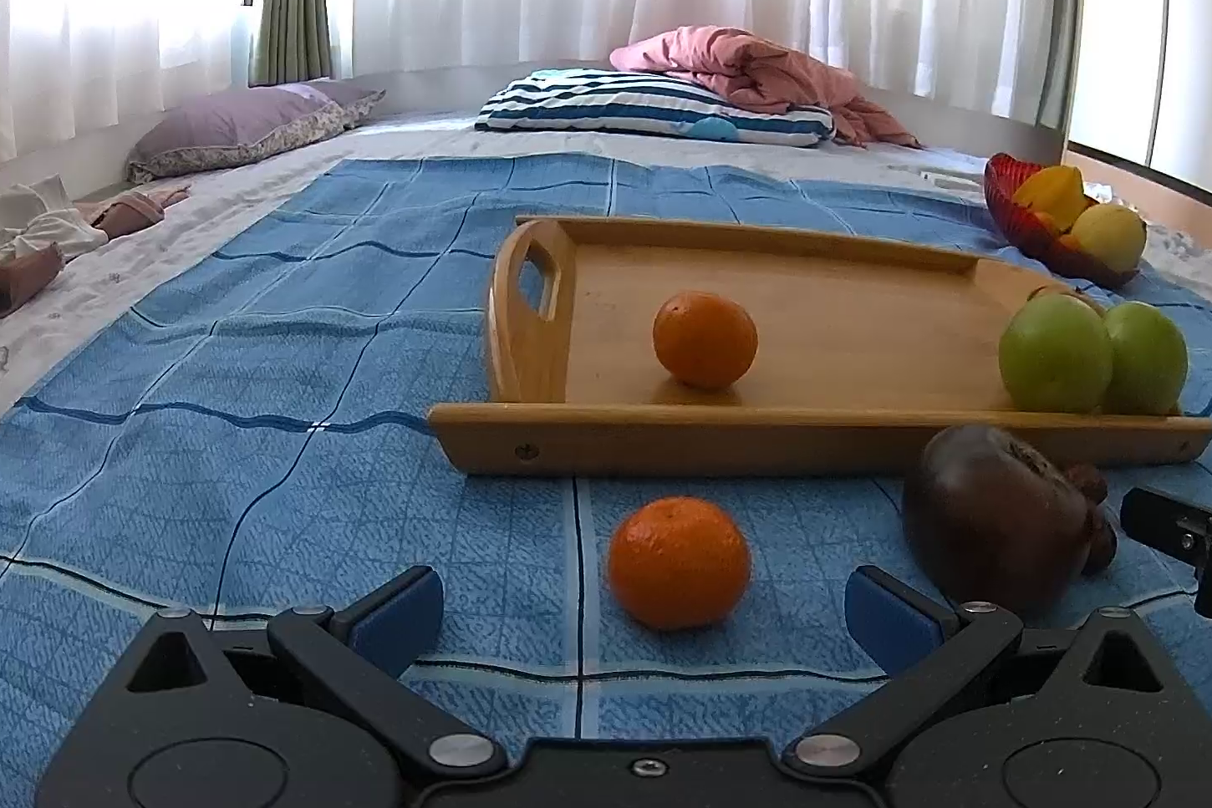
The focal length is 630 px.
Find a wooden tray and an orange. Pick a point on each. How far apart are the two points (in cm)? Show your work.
Wooden tray: pixel (876, 335), depth ≈ 32.4 cm
Orange: pixel (676, 565), depth ≈ 14.8 cm
Gap in the image plane ≈ 14.3 cm
Depth gap = 32.4 - 14.8 = 17.6 cm
Total distance = √(gap in the image plane² + depth gap²) = √(14.3² + 17.6²) = 22.7 cm
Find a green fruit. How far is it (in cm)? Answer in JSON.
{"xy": [1052, 346], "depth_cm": 23.3}
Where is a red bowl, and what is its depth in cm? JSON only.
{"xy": [1006, 173], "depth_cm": 61.1}
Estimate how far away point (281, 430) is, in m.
0.225
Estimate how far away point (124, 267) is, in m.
0.408
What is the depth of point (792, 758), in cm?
5.9
